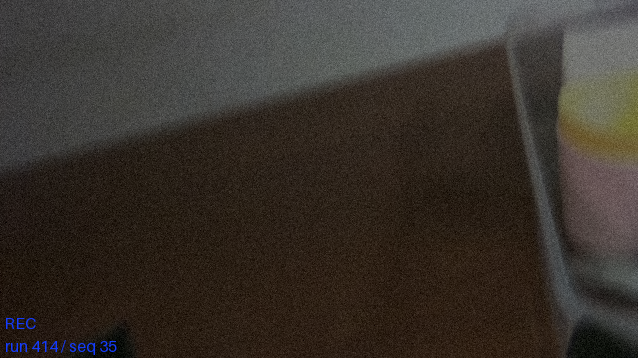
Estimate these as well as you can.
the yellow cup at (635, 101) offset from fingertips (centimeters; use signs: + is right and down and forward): +16.5, -0.1, +19.2
